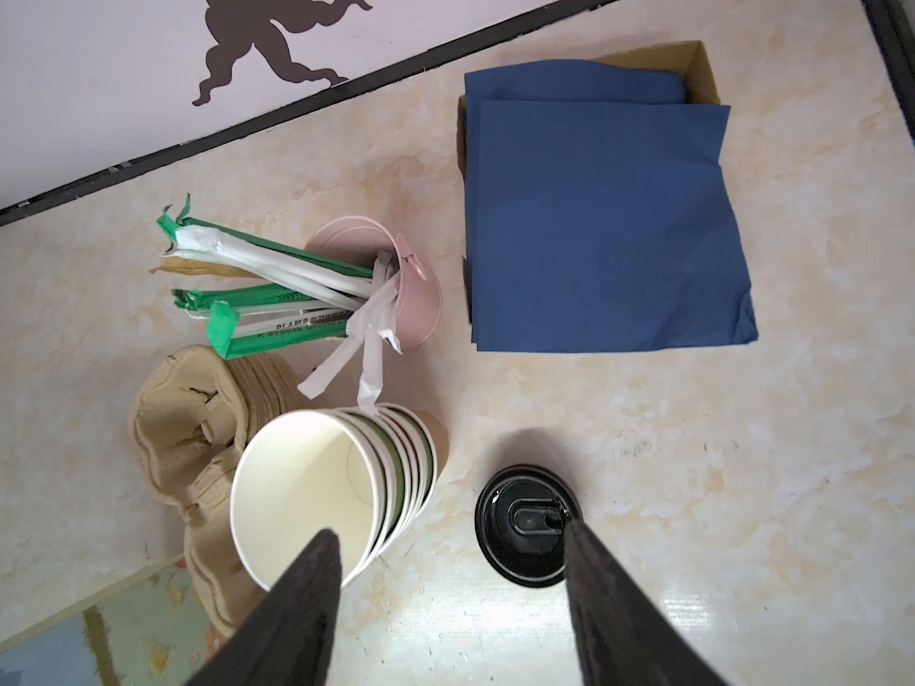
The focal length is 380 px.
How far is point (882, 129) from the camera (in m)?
0.325
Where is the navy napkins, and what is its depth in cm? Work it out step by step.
Position in the image: (600, 226)
Opposite edges: (579, 59), (616, 353)
Apparent size = √((616 - 579)² + (353 - 59)²) = 296 px
Real size ≈ 24.0 cm
Distance from the camera = focal length × real size / apparent size = 380 × 24.0 / 296 = 30.8 cm
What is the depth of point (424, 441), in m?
0.287
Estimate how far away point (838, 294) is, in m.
0.319
